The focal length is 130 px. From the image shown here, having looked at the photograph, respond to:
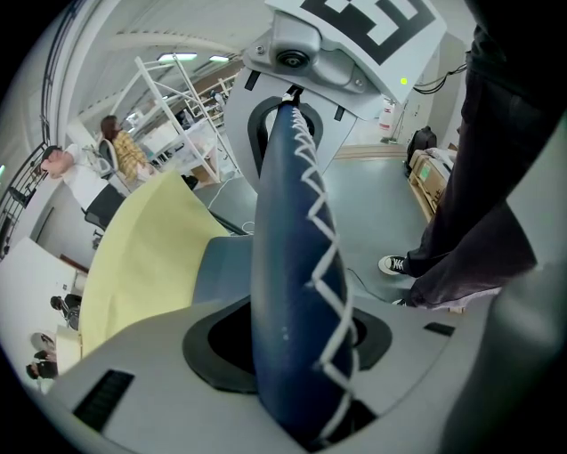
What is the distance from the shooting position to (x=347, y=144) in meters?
1.726

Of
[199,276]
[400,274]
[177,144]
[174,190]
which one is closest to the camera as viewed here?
[174,190]

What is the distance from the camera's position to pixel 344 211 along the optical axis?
962 mm

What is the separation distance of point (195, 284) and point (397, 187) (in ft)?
5.066

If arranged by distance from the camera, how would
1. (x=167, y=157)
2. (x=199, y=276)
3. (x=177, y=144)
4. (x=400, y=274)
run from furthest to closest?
(x=167, y=157)
(x=177, y=144)
(x=400, y=274)
(x=199, y=276)

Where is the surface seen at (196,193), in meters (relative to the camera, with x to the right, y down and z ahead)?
(-1.250, -0.473, 1.704)

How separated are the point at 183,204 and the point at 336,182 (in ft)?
3.764

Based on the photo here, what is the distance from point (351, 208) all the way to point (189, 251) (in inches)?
41.15

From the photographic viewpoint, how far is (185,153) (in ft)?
4.458

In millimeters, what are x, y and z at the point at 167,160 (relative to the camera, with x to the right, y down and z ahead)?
(-1827, -1033, 1601)

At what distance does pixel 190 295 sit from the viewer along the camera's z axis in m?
0.448

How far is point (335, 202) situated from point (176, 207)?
1021 mm

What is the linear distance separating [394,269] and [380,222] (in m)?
0.349

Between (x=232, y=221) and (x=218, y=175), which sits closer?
(x=232, y=221)

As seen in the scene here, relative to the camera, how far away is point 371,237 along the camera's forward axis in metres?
0.807

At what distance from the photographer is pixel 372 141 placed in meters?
1.691

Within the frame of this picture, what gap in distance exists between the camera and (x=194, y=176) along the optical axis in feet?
6.584

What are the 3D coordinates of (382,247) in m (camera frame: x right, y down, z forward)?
(0.641, 0.140, 0.753)

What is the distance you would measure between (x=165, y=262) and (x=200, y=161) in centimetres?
144.6

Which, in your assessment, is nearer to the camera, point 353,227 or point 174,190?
point 174,190

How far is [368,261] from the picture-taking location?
2.429 ft

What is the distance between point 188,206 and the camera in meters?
0.482

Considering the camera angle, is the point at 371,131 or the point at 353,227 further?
the point at 371,131
